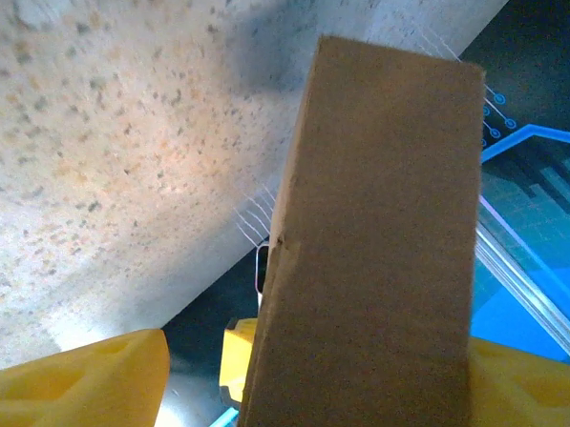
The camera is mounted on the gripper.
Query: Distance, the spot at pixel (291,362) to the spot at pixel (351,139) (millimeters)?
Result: 45 mm.
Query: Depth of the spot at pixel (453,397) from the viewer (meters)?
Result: 0.066 m.
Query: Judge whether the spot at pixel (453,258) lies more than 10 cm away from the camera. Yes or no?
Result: No.
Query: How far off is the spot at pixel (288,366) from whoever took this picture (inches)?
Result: 2.6 in.
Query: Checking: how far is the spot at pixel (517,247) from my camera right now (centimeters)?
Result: 72.6 cm.
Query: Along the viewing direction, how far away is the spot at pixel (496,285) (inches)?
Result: 30.7 in.
